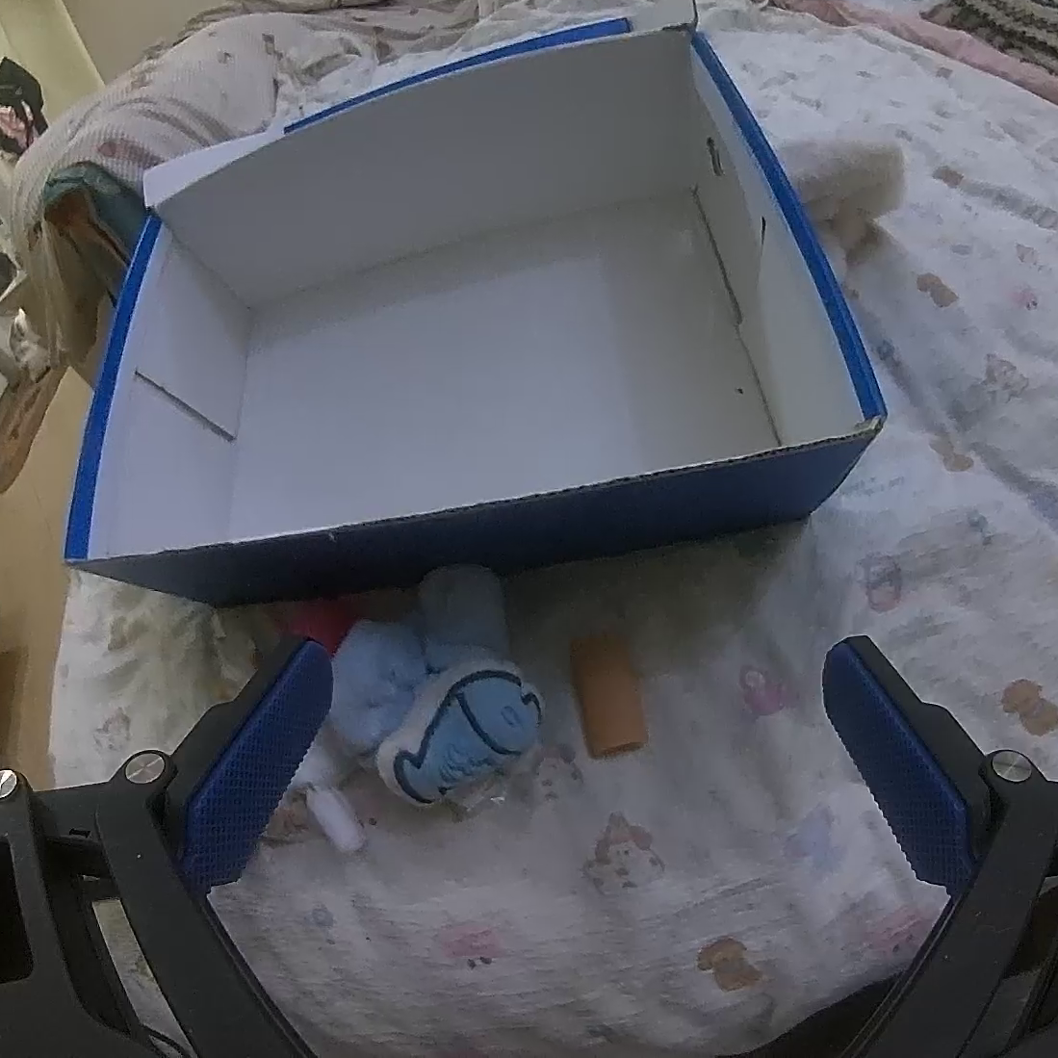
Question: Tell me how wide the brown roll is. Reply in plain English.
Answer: Measured across, the brown roll comes to 1in.

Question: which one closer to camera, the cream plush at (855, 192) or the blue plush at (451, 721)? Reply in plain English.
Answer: Between the blue plush at (451, 721) and the cream plush at (855, 192), the nearer to the camera turns out to be the blue plush.

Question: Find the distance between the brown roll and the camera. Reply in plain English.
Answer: From the viewpoint of this photo, the brown roll is 9in away.

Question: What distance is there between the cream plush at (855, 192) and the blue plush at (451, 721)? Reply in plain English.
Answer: The segment joining the cream plush at (855, 192) and the blue plush at (451, 721) has a length of 14in.

